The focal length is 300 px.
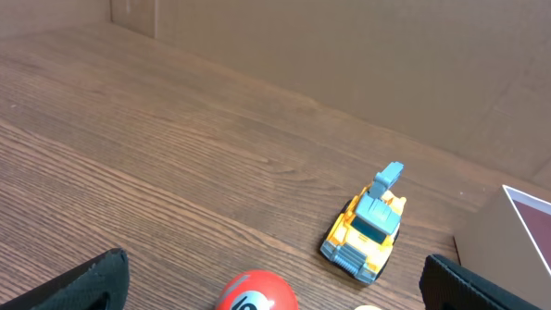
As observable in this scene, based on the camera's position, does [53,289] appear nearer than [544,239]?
Yes

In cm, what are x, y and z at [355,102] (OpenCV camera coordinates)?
(15.6, -10.3, 58.8)

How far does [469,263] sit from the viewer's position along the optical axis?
33.2 cm

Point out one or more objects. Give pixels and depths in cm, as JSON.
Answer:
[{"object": "red ball", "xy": [255, 301], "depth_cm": 19.0}, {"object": "toy truck", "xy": [368, 233], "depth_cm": 27.3}]

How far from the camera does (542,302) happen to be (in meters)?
0.235

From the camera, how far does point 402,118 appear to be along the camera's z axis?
579 mm

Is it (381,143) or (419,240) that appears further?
(381,143)

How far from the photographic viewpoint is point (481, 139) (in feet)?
1.831

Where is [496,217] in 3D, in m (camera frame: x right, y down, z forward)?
(0.237, 0.067, 0.316)

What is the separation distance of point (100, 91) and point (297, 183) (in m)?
0.314

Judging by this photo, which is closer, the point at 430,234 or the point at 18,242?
the point at 18,242

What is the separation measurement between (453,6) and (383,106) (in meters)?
0.191

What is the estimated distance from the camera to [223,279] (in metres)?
0.256

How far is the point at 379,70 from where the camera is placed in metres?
0.546

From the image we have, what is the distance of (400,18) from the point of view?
19.45 inches

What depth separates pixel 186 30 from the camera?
0.610m

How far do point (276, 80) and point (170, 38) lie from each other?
24.0cm

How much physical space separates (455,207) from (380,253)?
0.239 m
